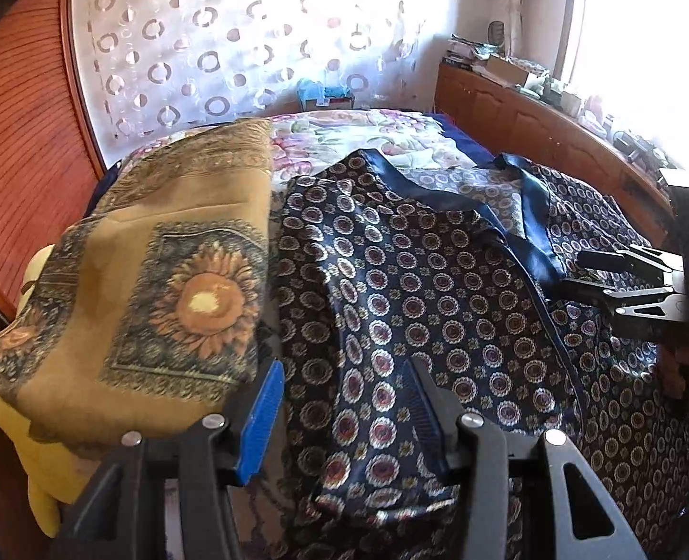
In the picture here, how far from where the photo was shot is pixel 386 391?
0.455 ft

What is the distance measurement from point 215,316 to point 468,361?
0.135 metres

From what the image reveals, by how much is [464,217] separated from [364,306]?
0.365 feet

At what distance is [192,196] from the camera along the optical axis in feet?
0.562

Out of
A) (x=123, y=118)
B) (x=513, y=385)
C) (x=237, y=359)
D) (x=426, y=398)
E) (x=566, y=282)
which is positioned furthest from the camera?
(x=123, y=118)

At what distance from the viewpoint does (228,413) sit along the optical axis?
3.01 inches

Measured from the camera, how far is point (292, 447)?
123 mm

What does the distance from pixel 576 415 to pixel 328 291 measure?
0.161 meters

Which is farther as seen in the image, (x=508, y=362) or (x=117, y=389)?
(x=508, y=362)

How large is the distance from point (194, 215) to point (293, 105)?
6.049 feet

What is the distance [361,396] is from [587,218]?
361mm

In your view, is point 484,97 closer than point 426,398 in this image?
No

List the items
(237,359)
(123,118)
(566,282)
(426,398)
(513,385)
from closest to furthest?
(426,398) → (237,359) → (513,385) → (566,282) → (123,118)

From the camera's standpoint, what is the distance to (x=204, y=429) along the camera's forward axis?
0.067 m

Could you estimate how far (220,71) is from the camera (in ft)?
4.256

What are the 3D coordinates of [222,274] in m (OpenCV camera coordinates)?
(-0.059, -0.003, 0.134)

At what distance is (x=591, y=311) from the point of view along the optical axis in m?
0.169

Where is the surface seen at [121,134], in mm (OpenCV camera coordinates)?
(-1428, -946, 1288)

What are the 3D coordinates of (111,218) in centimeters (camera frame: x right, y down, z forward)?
(-16.4, -4.5, 15.4)

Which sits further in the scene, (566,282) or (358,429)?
(566,282)

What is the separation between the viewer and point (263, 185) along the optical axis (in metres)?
0.190

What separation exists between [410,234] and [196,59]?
5.998ft

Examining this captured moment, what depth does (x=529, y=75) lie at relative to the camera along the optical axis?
1.085 metres
